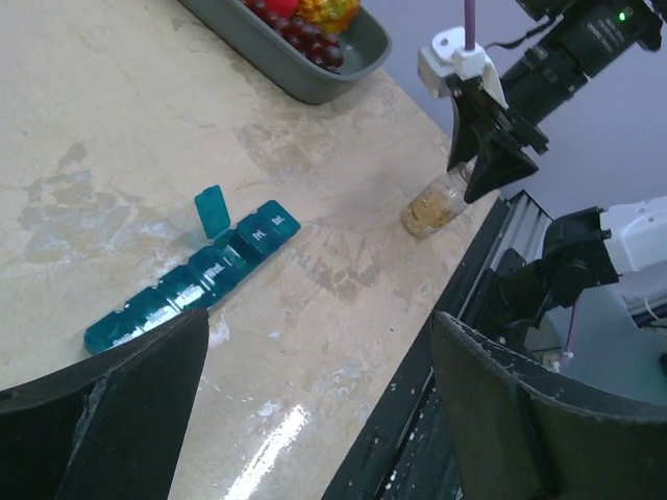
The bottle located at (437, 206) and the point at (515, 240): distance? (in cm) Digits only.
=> 24.5
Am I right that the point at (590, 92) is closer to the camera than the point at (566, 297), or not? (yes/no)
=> No
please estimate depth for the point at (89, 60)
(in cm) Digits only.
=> 38.4
